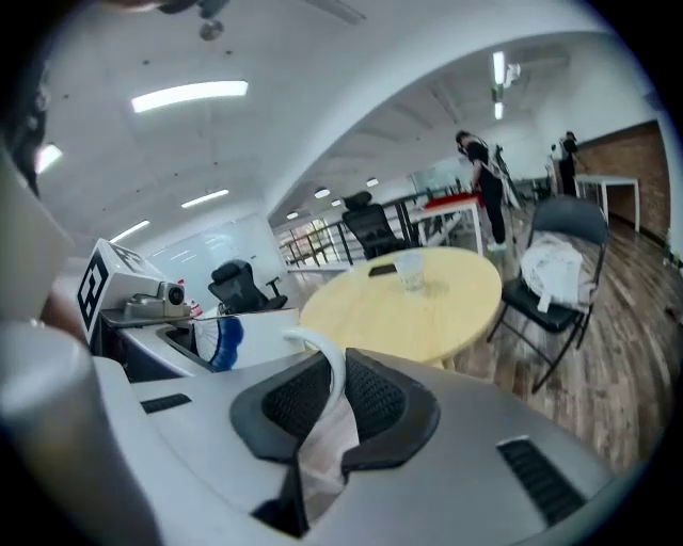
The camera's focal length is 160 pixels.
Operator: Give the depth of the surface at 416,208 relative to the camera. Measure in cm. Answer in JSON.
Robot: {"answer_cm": 216.8}
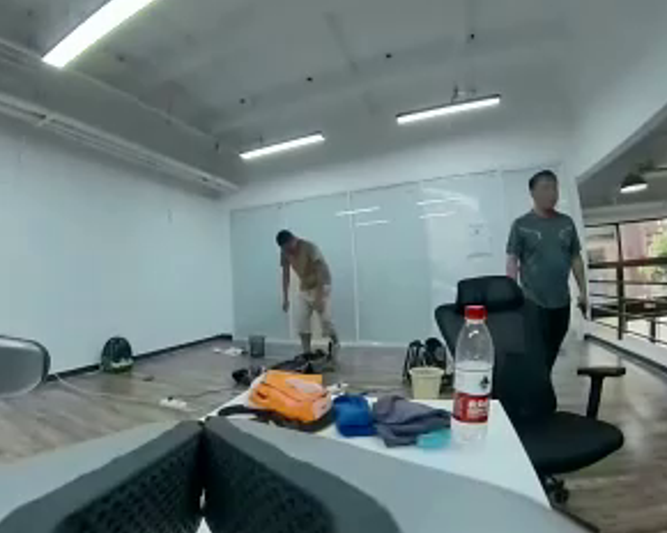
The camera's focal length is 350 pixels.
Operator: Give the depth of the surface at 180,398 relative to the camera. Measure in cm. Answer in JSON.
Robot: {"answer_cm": 301.8}
